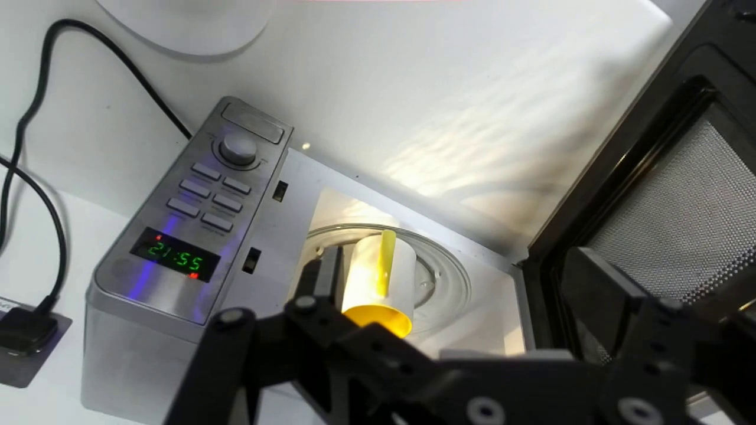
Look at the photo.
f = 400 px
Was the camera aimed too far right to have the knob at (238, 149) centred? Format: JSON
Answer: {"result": "yes"}
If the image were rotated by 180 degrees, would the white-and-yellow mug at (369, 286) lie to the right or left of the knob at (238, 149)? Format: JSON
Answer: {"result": "left"}
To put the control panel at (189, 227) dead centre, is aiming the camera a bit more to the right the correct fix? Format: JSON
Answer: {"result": "no"}
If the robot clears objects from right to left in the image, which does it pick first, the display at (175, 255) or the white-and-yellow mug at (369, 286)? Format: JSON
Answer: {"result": "the white-and-yellow mug"}
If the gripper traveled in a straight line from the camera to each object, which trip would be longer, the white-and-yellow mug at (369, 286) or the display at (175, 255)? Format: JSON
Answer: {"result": "the white-and-yellow mug"}
